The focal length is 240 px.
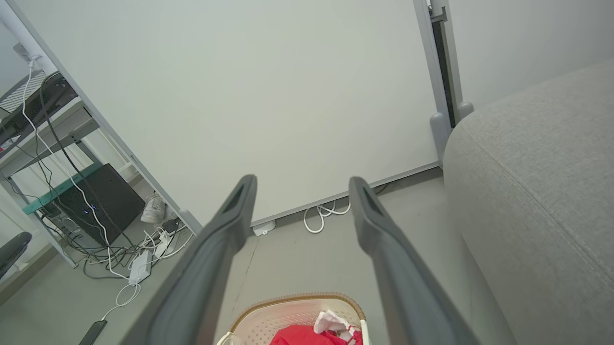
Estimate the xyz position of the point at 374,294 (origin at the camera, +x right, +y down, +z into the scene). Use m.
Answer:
(0.173, 0.310, 0.581)

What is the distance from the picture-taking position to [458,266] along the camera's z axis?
1.802 ft

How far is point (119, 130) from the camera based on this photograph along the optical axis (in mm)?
770

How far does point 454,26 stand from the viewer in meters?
0.57

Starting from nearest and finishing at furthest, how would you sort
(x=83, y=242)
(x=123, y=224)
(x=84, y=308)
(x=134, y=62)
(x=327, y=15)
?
(x=327, y=15), (x=134, y=62), (x=84, y=308), (x=83, y=242), (x=123, y=224)

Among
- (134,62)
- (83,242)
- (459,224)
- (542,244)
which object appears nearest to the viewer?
(542,244)

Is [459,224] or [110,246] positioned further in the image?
[110,246]

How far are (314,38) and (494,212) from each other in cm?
54.7

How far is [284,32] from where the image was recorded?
23.60 inches

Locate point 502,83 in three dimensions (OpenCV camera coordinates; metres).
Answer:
(0.545, -0.243, 0.629)

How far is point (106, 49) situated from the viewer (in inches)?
25.20

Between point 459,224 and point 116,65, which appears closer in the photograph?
point 459,224

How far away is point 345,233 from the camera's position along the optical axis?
79.5 cm

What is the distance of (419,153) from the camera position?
0.75m

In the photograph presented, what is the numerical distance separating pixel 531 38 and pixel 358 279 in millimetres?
771

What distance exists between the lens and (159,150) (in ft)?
2.63

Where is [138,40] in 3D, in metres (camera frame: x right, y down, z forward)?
(-0.459, -0.359, 0.626)

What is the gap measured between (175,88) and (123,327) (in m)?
0.93

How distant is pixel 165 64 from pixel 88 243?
150.6 centimetres

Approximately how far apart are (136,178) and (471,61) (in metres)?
3.23

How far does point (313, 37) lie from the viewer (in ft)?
1.97

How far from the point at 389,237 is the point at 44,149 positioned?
61.10 inches

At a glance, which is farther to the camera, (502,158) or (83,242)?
(83,242)
